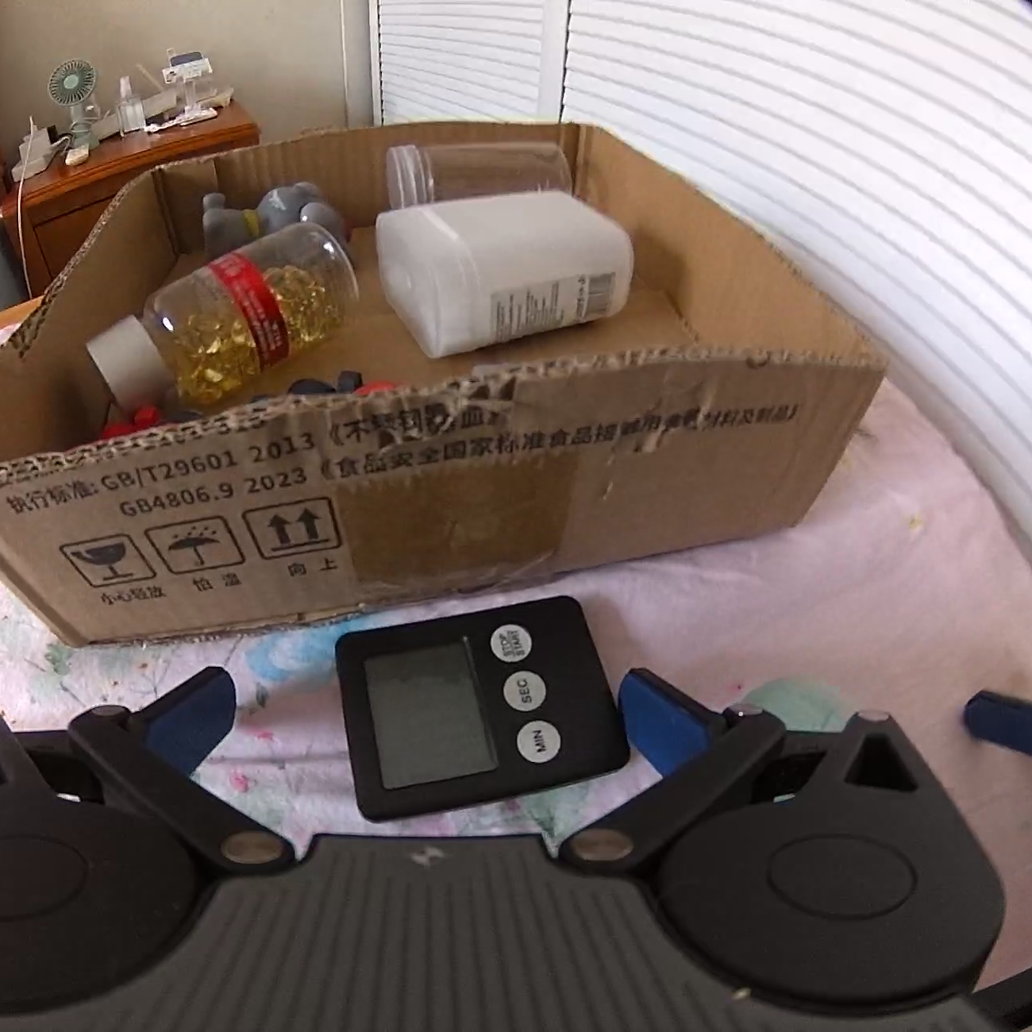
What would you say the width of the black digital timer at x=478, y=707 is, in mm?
68 millimetres.
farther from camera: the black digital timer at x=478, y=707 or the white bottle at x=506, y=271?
The white bottle.
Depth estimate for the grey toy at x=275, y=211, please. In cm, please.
23.7 centimetres.
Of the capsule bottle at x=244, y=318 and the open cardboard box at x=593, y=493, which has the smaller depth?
The open cardboard box.
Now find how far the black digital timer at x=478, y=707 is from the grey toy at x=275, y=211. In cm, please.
22.8 centimetres.
